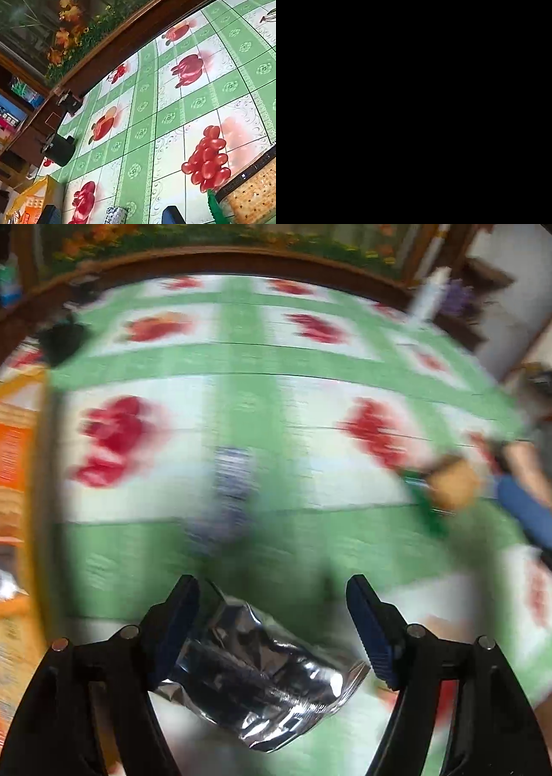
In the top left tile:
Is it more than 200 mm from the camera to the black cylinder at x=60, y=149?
yes

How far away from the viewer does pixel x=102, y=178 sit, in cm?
Estimated at 33.6 cm.

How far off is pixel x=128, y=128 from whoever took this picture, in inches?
15.1 in from the camera.

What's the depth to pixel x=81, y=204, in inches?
12.8 in from the camera.

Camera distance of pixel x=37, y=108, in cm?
154.2 cm, roughly.

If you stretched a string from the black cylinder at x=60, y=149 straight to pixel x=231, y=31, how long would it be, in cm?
About 41.6 cm apart.

